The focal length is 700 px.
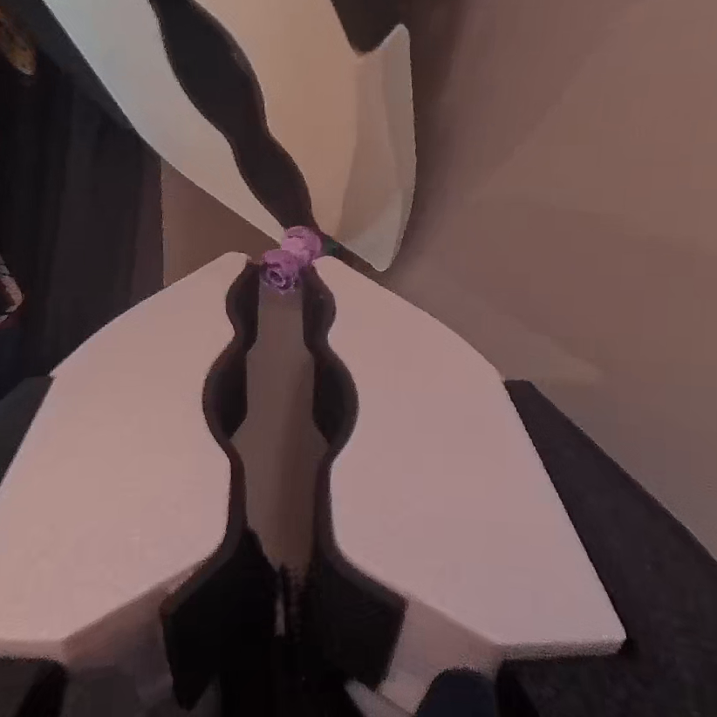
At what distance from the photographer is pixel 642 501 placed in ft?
0.27

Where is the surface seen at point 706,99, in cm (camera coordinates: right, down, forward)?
(5.4, -4.2, 11.5)

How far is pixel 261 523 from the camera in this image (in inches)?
7.35

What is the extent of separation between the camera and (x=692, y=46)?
11.7 centimetres

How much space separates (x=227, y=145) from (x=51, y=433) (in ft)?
0.25

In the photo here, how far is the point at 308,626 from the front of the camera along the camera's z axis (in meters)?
0.16

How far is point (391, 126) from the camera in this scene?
124 mm

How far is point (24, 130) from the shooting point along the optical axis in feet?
0.77

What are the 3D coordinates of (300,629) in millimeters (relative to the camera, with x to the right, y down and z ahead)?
(-15, 61, 165)

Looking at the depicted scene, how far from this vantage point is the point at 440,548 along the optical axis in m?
0.08

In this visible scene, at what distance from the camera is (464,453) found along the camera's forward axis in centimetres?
8.7

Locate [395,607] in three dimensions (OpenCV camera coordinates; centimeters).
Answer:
(0.3, 2.4, 7.0)

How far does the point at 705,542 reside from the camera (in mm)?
114
